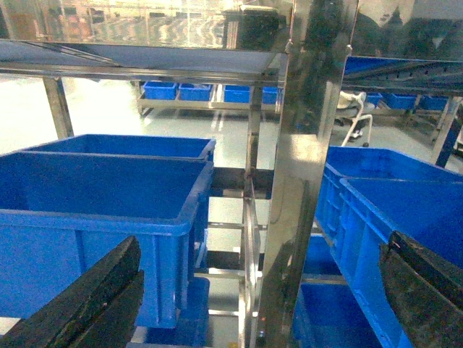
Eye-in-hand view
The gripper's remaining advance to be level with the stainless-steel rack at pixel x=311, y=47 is eleven centimetres.
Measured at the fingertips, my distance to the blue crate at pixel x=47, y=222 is thirty-four centimetres.
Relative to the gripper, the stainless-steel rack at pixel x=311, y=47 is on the right.
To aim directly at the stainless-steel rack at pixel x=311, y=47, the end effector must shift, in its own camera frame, up.
